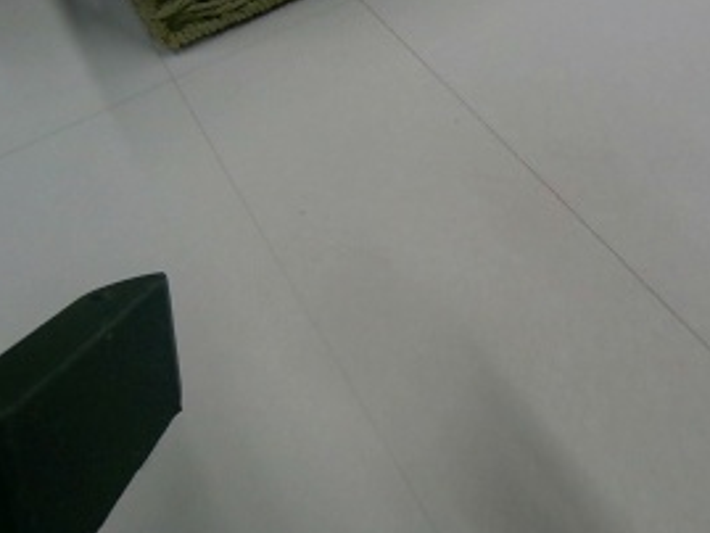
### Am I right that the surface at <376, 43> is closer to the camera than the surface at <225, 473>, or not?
No

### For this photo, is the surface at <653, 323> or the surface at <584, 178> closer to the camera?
The surface at <653, 323>

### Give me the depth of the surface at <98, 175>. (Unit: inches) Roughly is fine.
9 inches

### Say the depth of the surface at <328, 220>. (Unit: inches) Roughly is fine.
8 inches

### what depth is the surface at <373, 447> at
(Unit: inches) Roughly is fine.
6 inches

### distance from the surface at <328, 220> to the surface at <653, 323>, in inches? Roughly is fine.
4 inches

